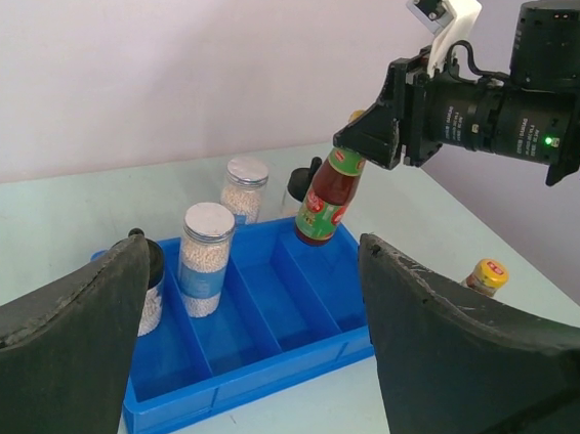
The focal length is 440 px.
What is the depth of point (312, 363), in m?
0.50
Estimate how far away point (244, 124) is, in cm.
84.9
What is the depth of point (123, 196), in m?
0.72
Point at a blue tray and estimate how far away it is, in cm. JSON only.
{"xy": [281, 284], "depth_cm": 63.6}
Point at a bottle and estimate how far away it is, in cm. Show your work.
Position in the image: (332, 190)
Edges: (309, 187), (348, 206)
Span in the image = sqrt((348 - 309)^2 + (206 - 187)^2) = 43 px
Physical span ≈ 5.0 cm
Distance = focal length * physical span / span in the image = 440 * 5.0 / 43 = 51.2 cm
